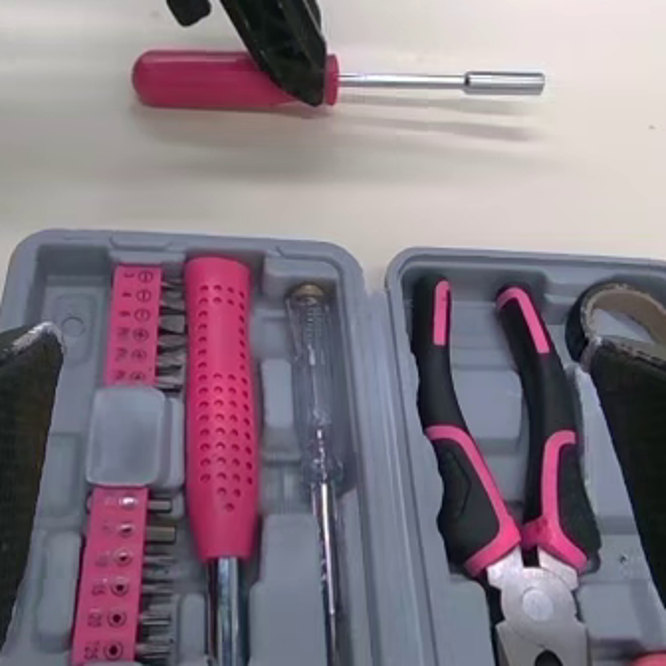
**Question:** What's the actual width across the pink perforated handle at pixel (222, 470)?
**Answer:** 2.0 cm

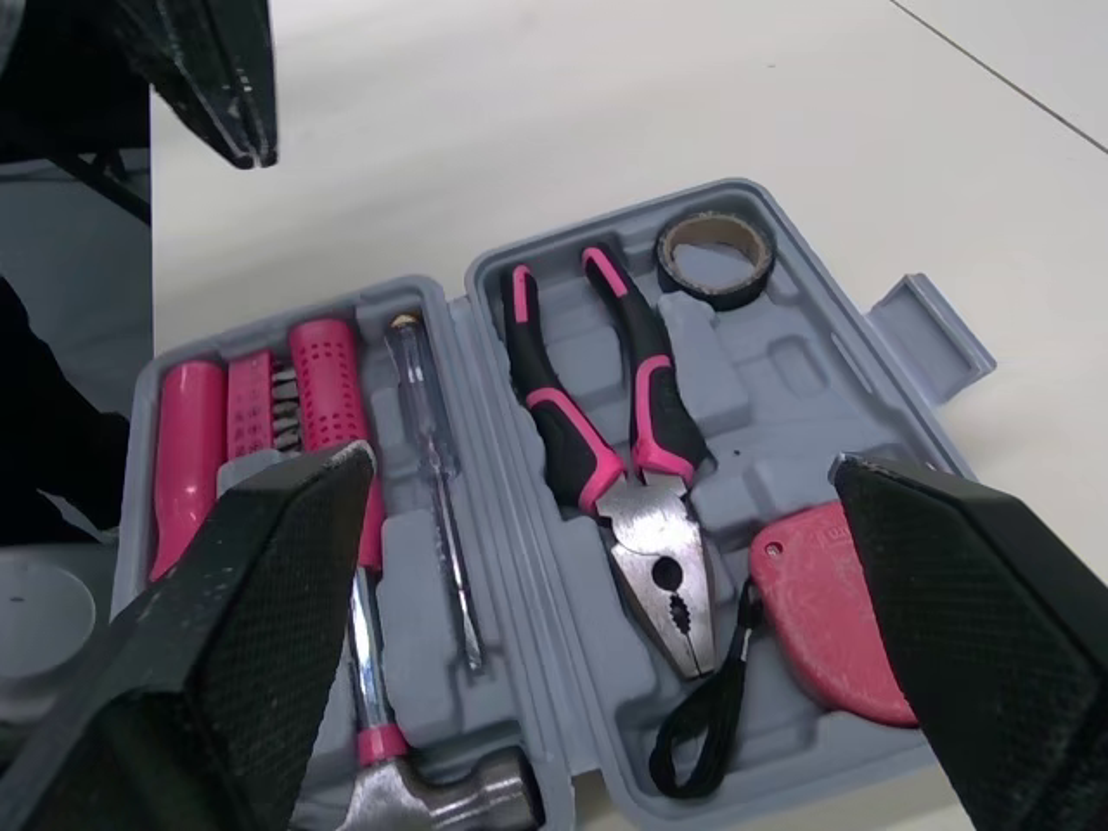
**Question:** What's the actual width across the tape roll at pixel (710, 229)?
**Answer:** 4.4 cm

